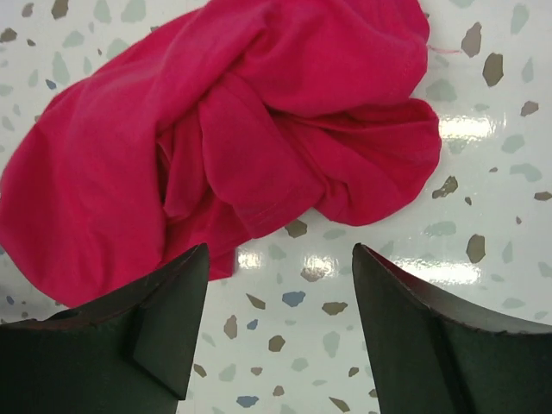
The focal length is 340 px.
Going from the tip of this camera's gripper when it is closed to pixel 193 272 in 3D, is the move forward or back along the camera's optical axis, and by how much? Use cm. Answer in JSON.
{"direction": "back", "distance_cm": 2.7}

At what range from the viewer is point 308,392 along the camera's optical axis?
0.899 ft

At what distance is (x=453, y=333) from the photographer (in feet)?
0.202

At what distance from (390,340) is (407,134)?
5.90 inches

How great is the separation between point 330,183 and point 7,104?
0.958 ft

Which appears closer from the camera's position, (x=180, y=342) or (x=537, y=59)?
(x=180, y=342)

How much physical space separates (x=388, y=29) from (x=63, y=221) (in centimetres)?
26.3

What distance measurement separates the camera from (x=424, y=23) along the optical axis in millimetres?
207

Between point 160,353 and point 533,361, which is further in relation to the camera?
point 160,353

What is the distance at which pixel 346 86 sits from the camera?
0.643 ft

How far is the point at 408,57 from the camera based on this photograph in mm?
188

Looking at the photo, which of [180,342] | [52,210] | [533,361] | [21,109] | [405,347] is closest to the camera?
[533,361]

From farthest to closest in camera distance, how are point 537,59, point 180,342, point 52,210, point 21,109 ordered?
1. point 21,109
2. point 52,210
3. point 537,59
4. point 180,342

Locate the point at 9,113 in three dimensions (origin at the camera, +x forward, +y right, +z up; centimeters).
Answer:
(29.6, -24.2, 8.7)

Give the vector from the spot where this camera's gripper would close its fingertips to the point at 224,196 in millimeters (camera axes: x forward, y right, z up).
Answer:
(57, -34, 28)

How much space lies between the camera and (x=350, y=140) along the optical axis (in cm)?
22.7

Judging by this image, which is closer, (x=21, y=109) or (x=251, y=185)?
(x=251, y=185)

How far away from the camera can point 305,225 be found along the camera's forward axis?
256 mm

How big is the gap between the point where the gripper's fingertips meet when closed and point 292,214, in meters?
0.081

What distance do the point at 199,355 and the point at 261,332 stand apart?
0.203 feet

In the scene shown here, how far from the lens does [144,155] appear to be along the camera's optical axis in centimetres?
19.7

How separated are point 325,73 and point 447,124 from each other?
0.305ft

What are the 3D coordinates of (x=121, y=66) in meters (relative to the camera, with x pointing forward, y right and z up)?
(0.234, -0.113, 0.101)

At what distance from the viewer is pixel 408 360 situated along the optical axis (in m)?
0.084

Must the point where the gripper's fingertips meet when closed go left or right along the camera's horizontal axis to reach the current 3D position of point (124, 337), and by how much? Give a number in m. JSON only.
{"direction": "left", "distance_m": 0.032}

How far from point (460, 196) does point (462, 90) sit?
7.1 centimetres

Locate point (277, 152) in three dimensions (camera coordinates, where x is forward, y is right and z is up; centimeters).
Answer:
(21.2, -0.4, 3.7)
